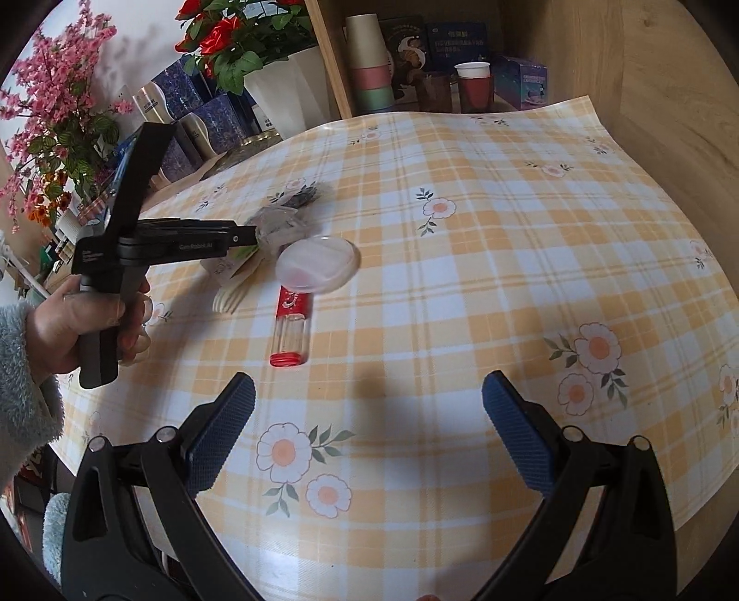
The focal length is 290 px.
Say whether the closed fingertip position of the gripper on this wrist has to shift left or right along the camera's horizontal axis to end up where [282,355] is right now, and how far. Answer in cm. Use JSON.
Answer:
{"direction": "left", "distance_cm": 6.0}

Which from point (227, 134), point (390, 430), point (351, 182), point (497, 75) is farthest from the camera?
point (227, 134)

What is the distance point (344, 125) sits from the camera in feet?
1.373

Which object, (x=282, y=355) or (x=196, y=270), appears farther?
(x=196, y=270)

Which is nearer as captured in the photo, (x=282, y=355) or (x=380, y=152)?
(x=282, y=355)

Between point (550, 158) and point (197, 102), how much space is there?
78.7cm

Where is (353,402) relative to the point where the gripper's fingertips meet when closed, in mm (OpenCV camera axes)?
(-11, 27, 32)

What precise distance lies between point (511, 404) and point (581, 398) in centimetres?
9.2

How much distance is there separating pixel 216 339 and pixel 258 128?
2.273 ft

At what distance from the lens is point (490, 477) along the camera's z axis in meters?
0.118

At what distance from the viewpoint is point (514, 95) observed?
1.428 feet

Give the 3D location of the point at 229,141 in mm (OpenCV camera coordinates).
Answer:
(-384, -423, 627)

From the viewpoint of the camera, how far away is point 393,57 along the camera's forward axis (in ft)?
1.488

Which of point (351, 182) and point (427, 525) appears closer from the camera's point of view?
point (427, 525)

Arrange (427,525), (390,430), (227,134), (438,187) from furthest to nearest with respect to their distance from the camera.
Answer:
1. (227,134)
2. (438,187)
3. (390,430)
4. (427,525)

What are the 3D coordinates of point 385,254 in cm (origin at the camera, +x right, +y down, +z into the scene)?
(1.2, -3.3, 22.8)

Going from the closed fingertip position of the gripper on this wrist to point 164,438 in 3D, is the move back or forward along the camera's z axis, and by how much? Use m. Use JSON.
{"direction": "back", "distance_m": 0.072}

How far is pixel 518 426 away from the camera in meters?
0.077

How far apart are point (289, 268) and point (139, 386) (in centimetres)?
19.7

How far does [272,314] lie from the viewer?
0.216 m

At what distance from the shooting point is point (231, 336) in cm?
21.2

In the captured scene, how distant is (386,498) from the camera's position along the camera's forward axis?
0.406 feet

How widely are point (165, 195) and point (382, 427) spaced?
2.682 ft

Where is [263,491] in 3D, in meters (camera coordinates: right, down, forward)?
(-0.065, 0.119, 0.134)

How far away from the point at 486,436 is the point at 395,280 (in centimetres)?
12.5

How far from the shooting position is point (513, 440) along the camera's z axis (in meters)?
0.078

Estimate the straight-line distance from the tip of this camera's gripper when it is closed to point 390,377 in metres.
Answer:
0.041
